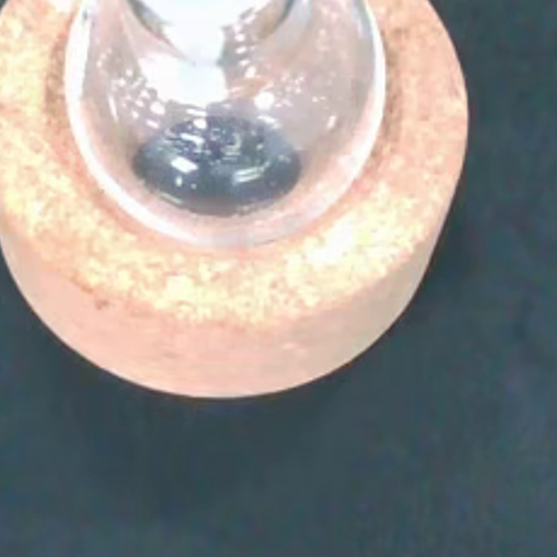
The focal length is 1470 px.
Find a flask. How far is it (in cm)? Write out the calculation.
Location: (221, 88)
Edge pixels: (66, 66), (383, 66)
Apparent size = 383 - 66 = 317 px
Actual size ~ 4.9 cm
Distance from the camera = focal length * actual size / apparent size = 1470 * 4.9 / 317 = 22.7 cm
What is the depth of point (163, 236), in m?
0.226
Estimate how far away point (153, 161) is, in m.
0.225
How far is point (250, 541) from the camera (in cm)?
24.0
